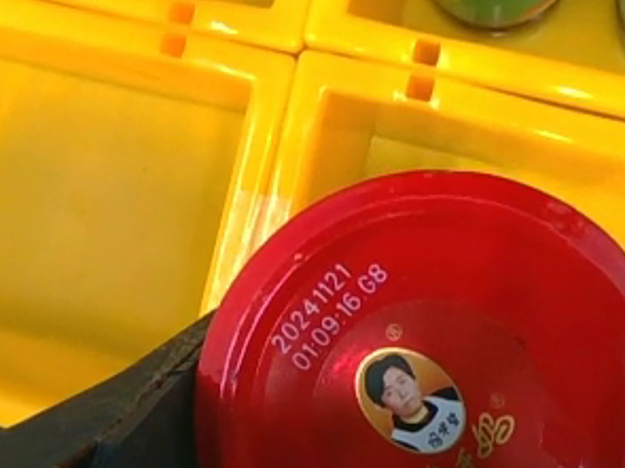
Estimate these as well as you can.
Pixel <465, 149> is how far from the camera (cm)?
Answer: 27.2 cm
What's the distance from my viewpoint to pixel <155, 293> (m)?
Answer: 0.316 m
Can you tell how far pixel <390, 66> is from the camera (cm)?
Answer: 22.2 cm
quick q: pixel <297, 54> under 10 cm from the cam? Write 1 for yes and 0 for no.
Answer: 0
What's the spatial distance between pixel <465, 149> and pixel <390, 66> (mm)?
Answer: 60 mm
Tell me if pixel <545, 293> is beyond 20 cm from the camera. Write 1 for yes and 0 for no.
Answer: 0
